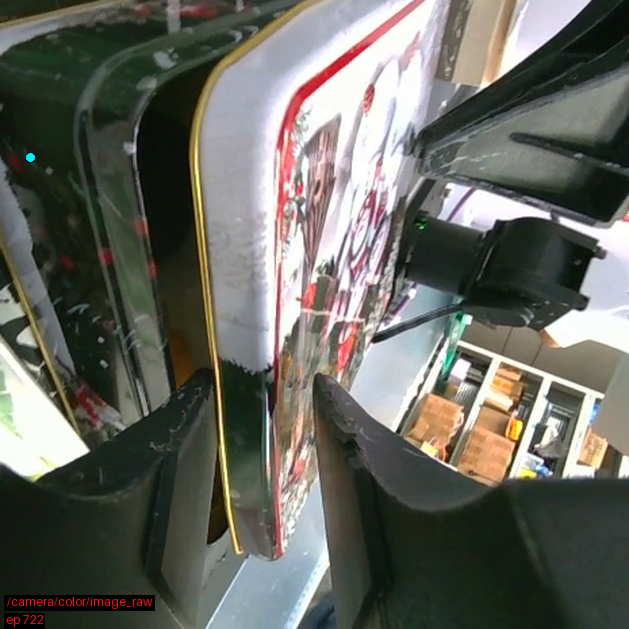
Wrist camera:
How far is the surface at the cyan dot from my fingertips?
Around 3.2 in, I'd say.
